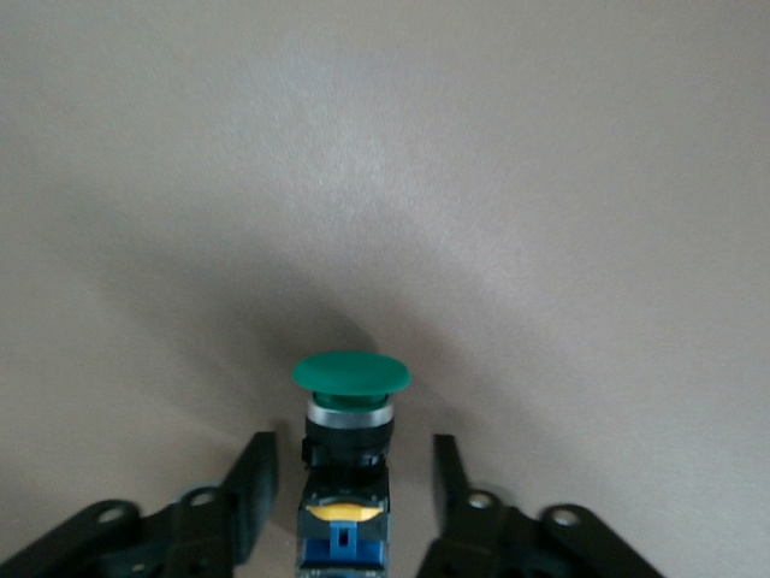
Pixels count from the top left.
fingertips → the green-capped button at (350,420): 24mm
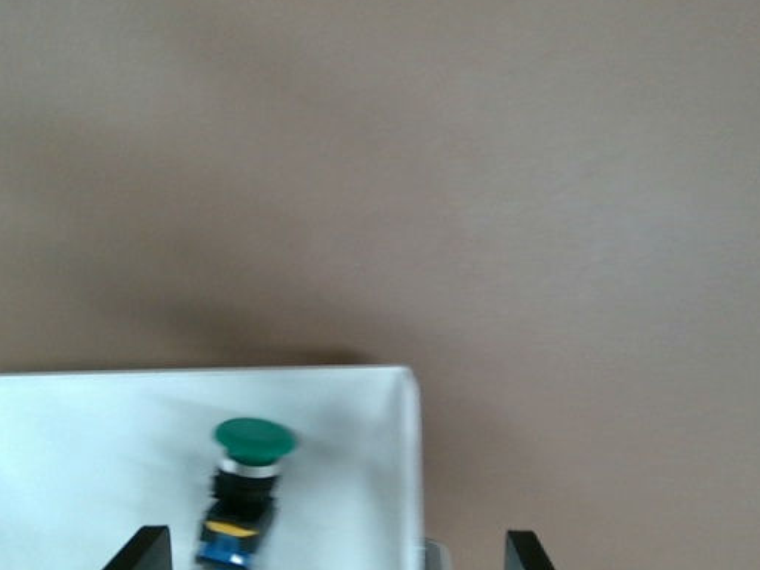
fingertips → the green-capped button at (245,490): 127mm
